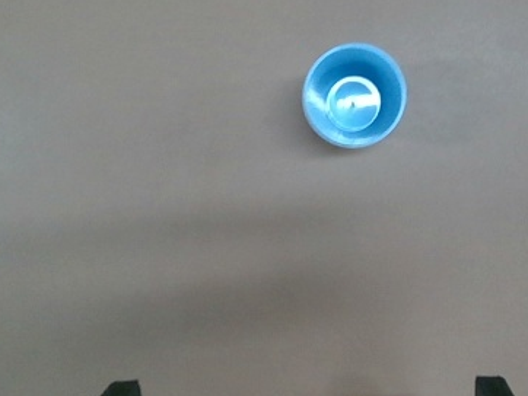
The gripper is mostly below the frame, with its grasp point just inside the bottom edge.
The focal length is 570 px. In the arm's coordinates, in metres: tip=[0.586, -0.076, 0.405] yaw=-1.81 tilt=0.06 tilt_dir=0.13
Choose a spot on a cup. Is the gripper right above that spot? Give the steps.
Cup: pixel (356, 96)
Where the gripper would land: (341, 218)
Gap right in the image ≈ 0.017 m
Gap up in the image ≈ 0.121 m
Image right, in the arm's axes = (cos(yaw), sin(yaw)) = (cos(-1.81), sin(-1.81)) = (-0.237, -0.972)
Image up, in the arm's axes = (-sin(yaw), cos(yaw)) = (0.972, -0.237)
Move = gap right × image right + gap up × image up = 0.017 × (-0.237, -0.972) + 0.121 × (0.972, -0.237) = (0.114, -0.045) m
Goal = tip + move = (0.586, -0.076) + (0.114, -0.045) = (0.700, -0.121) m
Length of the move = √(0.114² + (-0.045)²) = 0.123 m
Lined up (within 0.02 m)? 0.123 ≥ 0.02, so no
